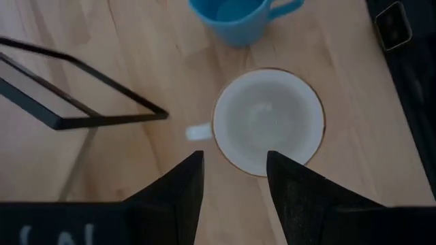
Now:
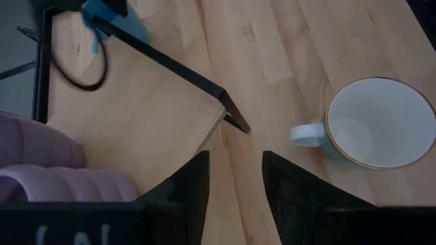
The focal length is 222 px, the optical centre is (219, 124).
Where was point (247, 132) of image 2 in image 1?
[165, 117]
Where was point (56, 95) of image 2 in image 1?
out of view
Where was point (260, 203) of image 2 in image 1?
hidden
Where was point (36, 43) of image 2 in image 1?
out of view
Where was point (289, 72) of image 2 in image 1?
[206, 41]
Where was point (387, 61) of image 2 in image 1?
[314, 20]
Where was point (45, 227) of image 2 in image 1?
on the gripper
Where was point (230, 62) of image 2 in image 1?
[140, 33]
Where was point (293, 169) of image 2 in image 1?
on the gripper
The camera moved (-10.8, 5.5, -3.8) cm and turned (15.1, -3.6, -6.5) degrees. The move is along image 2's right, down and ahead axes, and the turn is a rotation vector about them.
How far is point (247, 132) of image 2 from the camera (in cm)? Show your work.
Same point in image 1: (165, 117)
Lens distortion: small
With the camera's turn undone = (165, 117) rotated by (-15.1, 3.6, 6.5) degrees = (176, 171)
Parallax in x = 176 − 247 = -71 px
Pixels from centre = 176 − 219 = -43 px
Depth = (focal length × move right − pixels from centre × move ahead) / parallax = (222 × (-10.8) − (-43) × (-3.8)) / (-71) = (-2397.6 − 163.4) / (-71) = -2561 / (-71) = 36.1 cm
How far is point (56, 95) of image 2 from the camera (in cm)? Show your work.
Same point in image 1: out of view, so can't triangulate
Depth by eye ≈ 49.3 cm
